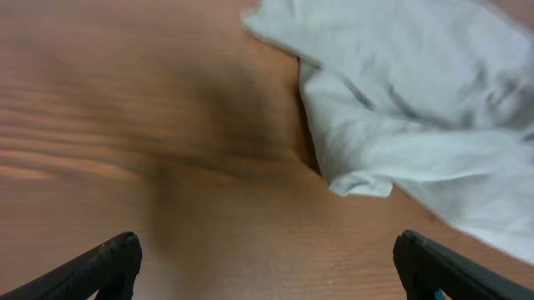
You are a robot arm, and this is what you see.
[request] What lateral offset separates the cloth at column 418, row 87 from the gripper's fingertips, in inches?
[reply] Right: 6.4 in
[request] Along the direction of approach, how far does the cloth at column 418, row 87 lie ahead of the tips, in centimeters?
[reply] Approx. 22.4 cm
